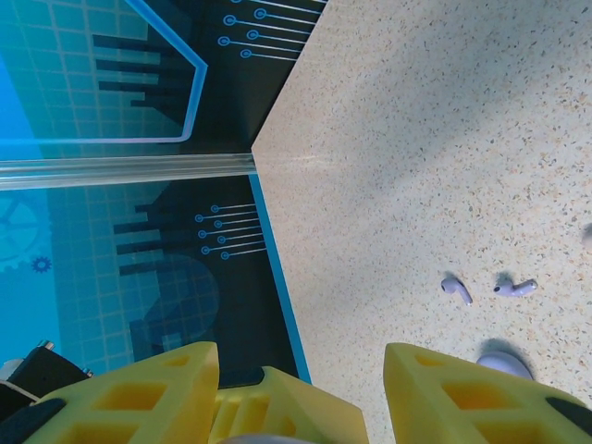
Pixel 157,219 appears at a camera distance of 76.0 cm.
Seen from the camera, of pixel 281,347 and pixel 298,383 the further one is pixel 281,347.
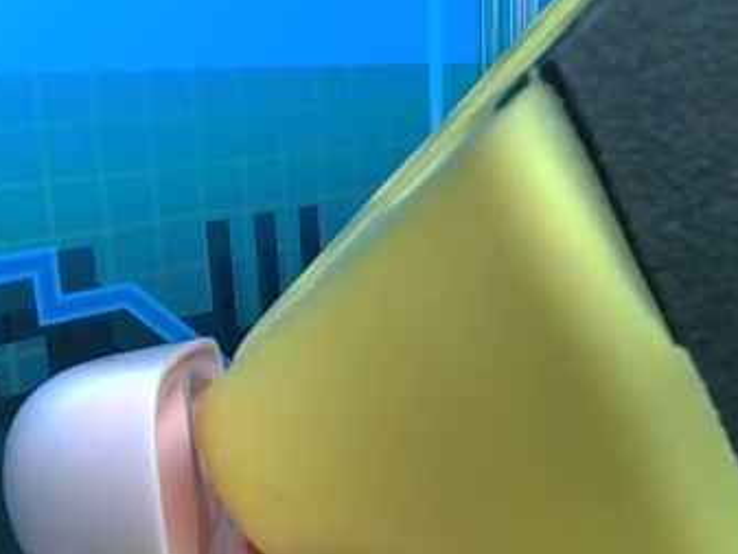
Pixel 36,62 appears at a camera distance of 51.3 cm.
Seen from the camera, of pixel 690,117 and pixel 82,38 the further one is pixel 82,38.
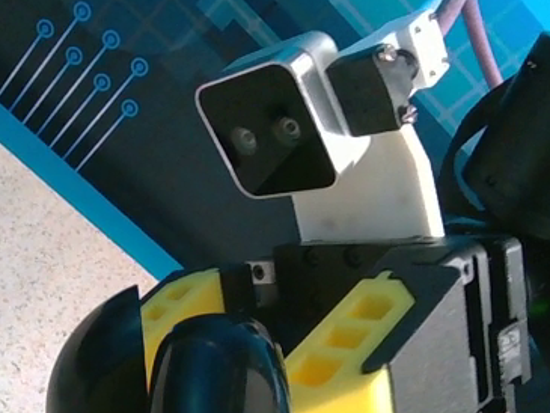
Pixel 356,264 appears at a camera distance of 18.1 cm.
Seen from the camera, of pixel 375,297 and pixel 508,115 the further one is pixel 508,115.
